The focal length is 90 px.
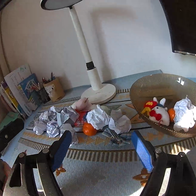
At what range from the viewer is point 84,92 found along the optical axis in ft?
1.502

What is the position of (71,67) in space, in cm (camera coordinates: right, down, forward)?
(-15.0, -17.5, 49.4)

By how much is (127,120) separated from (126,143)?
2.29 inches

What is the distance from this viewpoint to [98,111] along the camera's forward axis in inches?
8.96

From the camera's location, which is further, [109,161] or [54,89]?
[54,89]

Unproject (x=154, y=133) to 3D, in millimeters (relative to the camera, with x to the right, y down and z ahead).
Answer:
(146, 87, 195)

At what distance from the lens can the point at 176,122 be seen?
0.155 metres

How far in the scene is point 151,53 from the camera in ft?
1.203

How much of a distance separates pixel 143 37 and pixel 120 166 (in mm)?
500

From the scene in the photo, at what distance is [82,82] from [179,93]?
487 mm

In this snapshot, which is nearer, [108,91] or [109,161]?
[109,161]

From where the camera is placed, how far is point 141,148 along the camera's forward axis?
77 mm

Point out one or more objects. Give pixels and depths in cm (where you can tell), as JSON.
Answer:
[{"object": "white plush toy", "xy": [159, 115], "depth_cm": 18.2}, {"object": "brown ribbed bowl", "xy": [160, 84], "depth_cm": 29.5}, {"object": "red packet", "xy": [81, 116], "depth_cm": 28.2}, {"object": "folded checked cloth", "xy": [117, 138], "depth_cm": 20.2}, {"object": "white desk lamp", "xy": [99, 93], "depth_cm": 40.5}, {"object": "paper ball", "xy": [185, 114]}]

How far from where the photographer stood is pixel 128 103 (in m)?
0.322

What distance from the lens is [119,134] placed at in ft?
0.707

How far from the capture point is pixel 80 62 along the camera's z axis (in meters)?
0.470

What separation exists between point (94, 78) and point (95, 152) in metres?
0.308
